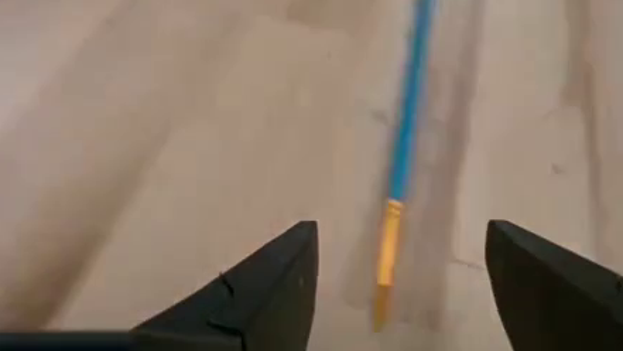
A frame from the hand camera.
Operator: Are the camera and the surface at (x=586, y=146) separated by more than 400 millimetres?
Robot: No
Operator: Estimate how far from the lens the surface at (x=263, y=137) is. (Unit: mm) No need to be exact. Say it as you would aloud.
Robot: One hundred fifty-one millimetres
Operator: What distance separates the surface at (x=226, y=346) from the camera? (Unit: mm) No need to be exact. Say it as you would aloud.
Robot: Fifty-five millimetres
Operator: depth of the surface at (x=284, y=85)
(Unit: mm) No need to be exact. Say it as you would aloud.
Robot: One hundred sixty-three millimetres
Operator: Looking at this photo, what's the depth of the surface at (x=319, y=285)? (Unit: mm) No need to be exact. Say it as you would aloud.
Robot: One hundred twenty-six millimetres
